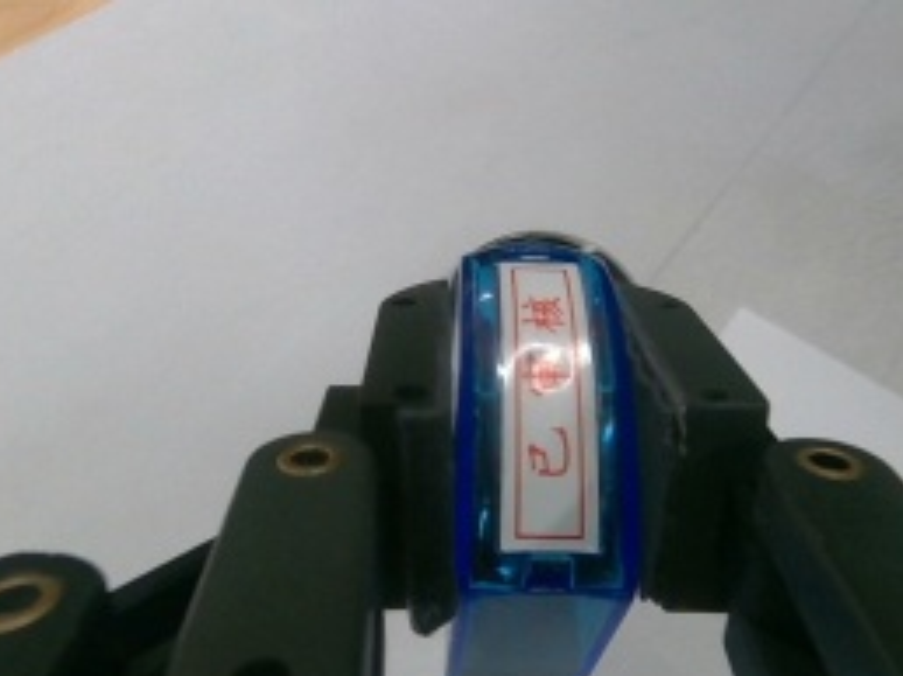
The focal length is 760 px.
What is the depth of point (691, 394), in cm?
8.6
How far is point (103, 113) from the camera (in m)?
0.33
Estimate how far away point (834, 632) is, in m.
0.06
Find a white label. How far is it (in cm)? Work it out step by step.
Location: (551, 436)
Edges: (507, 408), (594, 407)
Span in pixels = sqrt((594 - 507)^2 + (408 - 407)^2) = 87 px
True span: about 1.1 cm
Distance from the camera = focal length * true span / span in pixels = 760 * 1.1 / 87 = 9.6 cm
